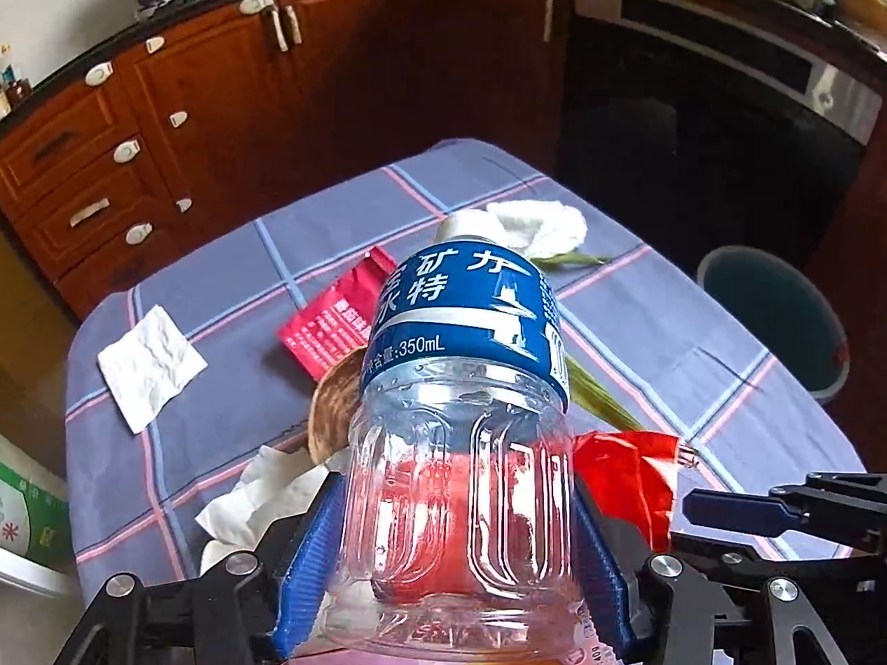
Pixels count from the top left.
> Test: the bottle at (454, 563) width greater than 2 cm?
yes
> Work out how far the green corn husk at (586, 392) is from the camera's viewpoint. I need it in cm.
approximately 25.6 cm
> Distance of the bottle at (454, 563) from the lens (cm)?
approximately 8.6 cm
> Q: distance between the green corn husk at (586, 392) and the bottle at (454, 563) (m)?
approximately 0.192 m
